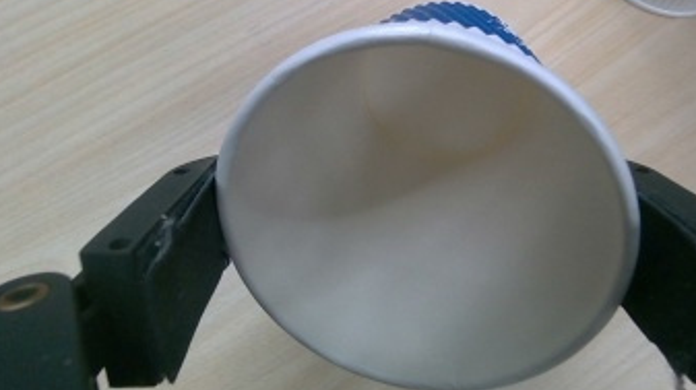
teleop here, will the cup at (430, 203) fit between the pads at 2 inches open? Return a boolean.
False

From the camera, how far is the cup at (430, 203)?
About 4.5 inches.

